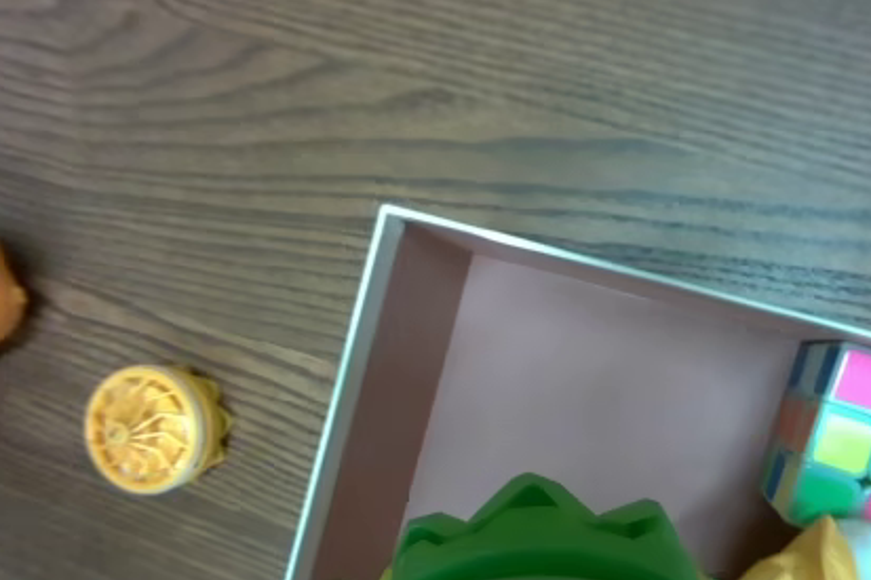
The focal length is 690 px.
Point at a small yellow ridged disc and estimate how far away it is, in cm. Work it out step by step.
Position in the image: (157, 420)
Endpoints: (88, 451), (216, 402)
Apparent span = √((216 − 88)² + (451 − 402)²) = 137 px
True span ≈ 5.4 cm
Depth = focal length × true span ÷ apparent span = 690 × 5.4 ÷ 137 = 27.2 cm
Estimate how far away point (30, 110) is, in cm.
30.1
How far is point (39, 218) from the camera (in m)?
0.302
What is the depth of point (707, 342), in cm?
25.8
